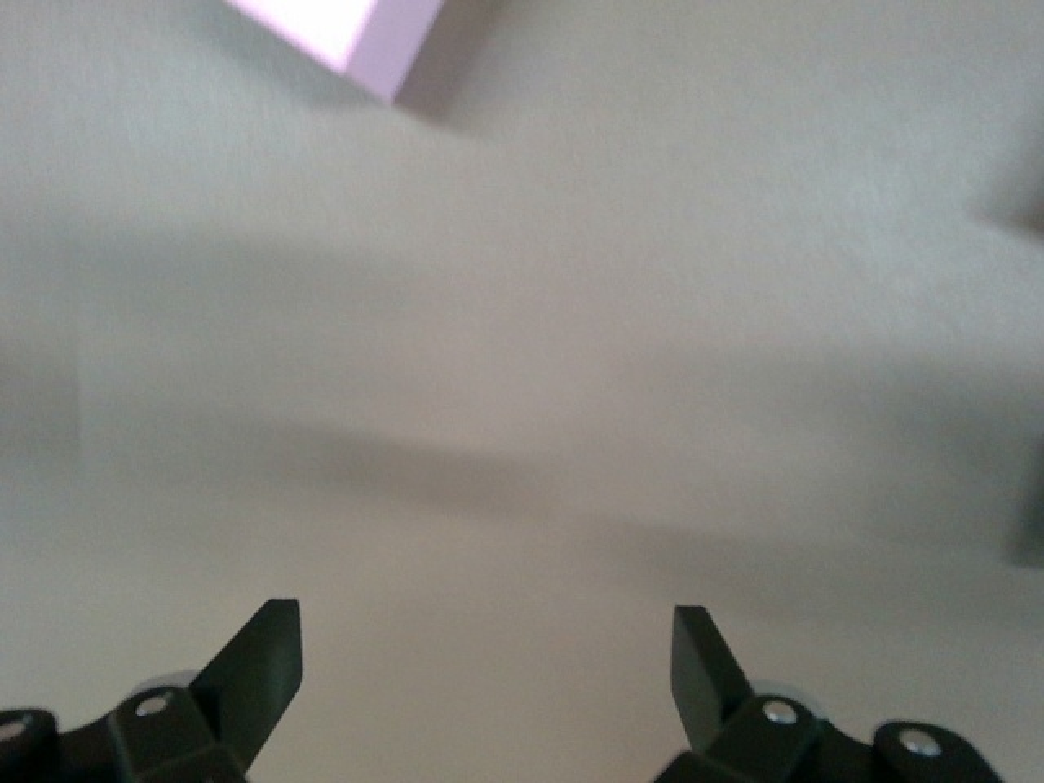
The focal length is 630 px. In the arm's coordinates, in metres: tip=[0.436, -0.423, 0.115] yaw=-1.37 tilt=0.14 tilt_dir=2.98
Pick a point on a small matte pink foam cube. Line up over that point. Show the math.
Small matte pink foam cube: at (364, 39)
Where the gripper would land: (517, 477)
Gap right in the image ≈ -0.040 m
Gap up in the image ≈ 0.162 m
Image right, in the arm's axes = (cos(yaw), sin(yaw)) = (cos(-1.37), sin(-1.37)) = (0.199, -0.980)
Image up, in the arm's axes = (-sin(yaw), cos(yaw)) = (0.980, 0.199)
Move = gap right × image right + gap up × image up = -0.040 × (0.199, -0.980) + 0.162 × (0.980, 0.199) = (0.151, 0.071) m
New position = tip + move = (0.436, -0.423) + (0.151, 0.071) = (0.587, -0.352) m
Distance to move = √(0.151² + 0.071²) = 0.167 m
Already lined up (within 0.02 m)? 0.167 ≥ 0.02, so no
